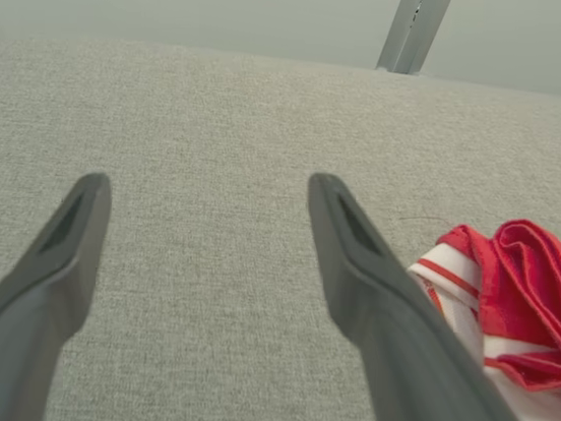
### How far back from the lens is pixel [261, 297], in meters? Tell me briefly.
I'd say 0.228 m.

### Which one's nearer, pixel [200, 102] or pixel [454, 39]? Tell me briefly.
pixel [200, 102]

### Give me the depth of pixel [340, 352]. Report lengths in meters. Tell me briefly.
Depth: 0.218 m.

### Depth estimate for pixel [85, 11], please. Report lengths in meters. Tell me briefly.
0.680 m.

### How far into the scene is pixel [79, 104], counting from the camera, in meters? Tell me briefly.
Close to 0.308 m.

